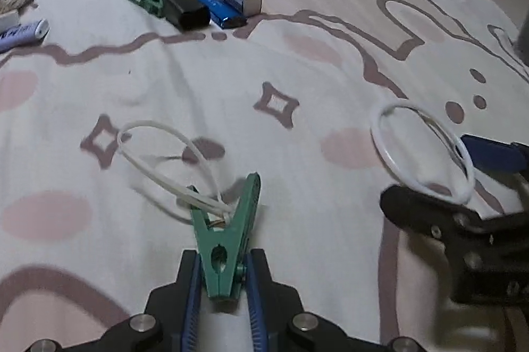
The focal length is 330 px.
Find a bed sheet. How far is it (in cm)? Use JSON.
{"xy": [9, 229], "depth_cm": 13.1}
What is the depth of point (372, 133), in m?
0.17
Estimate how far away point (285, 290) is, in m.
0.09
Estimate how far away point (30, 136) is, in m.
0.16
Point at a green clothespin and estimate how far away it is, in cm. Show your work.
Position in the image: (222, 248)
Opposite edges: (194, 228), (248, 239)
Span in the image = sqrt((248 - 194)**2 + (239 - 228)**2) = 55 px
Physical span ~ 2.2 cm
Distance = focal length * physical span / span in the image = 330 * 2.2 / 55 = 13.2 cm
